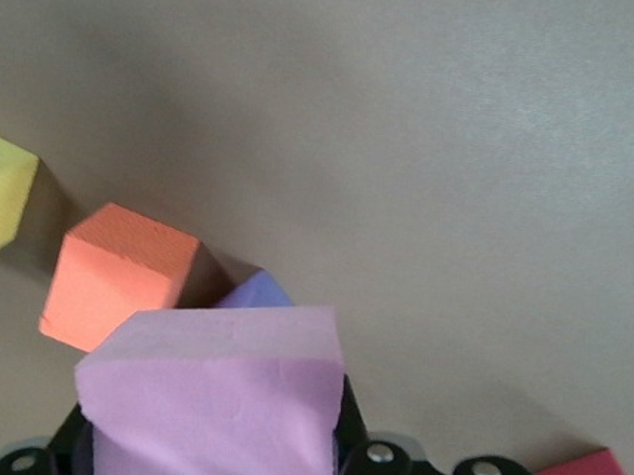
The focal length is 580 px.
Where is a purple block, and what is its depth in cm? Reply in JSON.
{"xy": [211, 406], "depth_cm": 12.4}
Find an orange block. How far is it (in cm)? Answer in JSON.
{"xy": [125, 262], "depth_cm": 29.0}
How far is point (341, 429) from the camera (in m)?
0.126
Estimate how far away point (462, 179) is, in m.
0.310
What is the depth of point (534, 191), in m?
0.306
